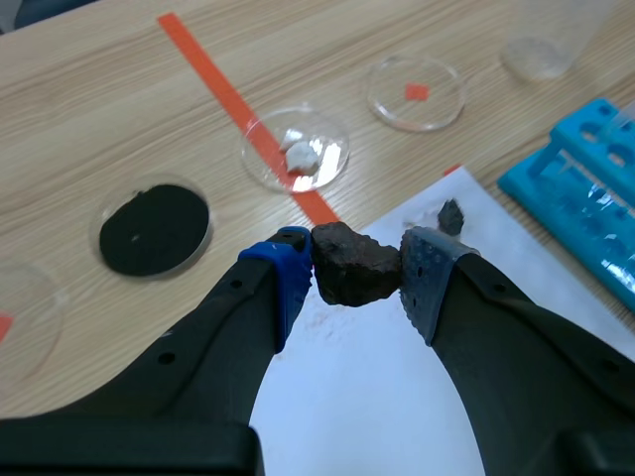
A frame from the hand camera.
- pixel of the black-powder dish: <154, 228>
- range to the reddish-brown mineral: 13.0 centimetres
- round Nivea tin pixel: Not in the image
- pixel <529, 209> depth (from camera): 30.1 centimetres
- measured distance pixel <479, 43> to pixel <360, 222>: 25.2 centimetres
